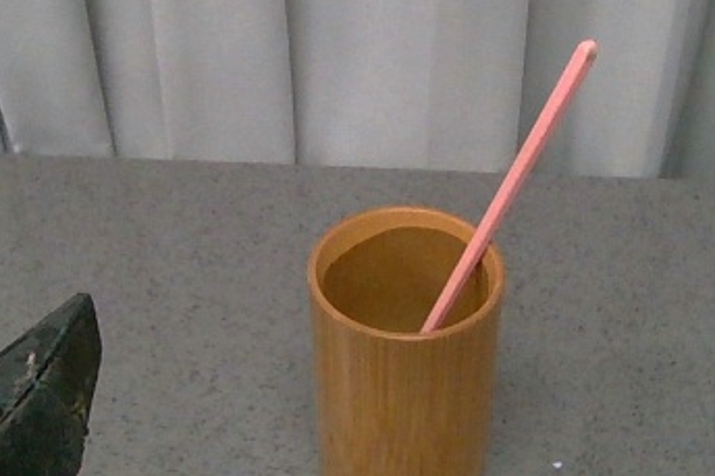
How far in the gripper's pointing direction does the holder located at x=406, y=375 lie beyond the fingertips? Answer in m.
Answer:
about 0.155 meters
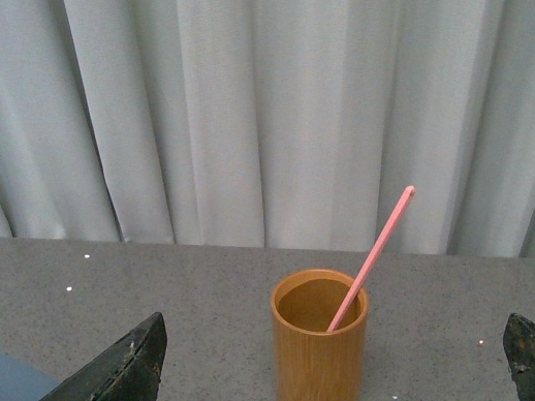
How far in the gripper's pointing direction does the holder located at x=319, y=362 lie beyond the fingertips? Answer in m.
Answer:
about 0.154 meters
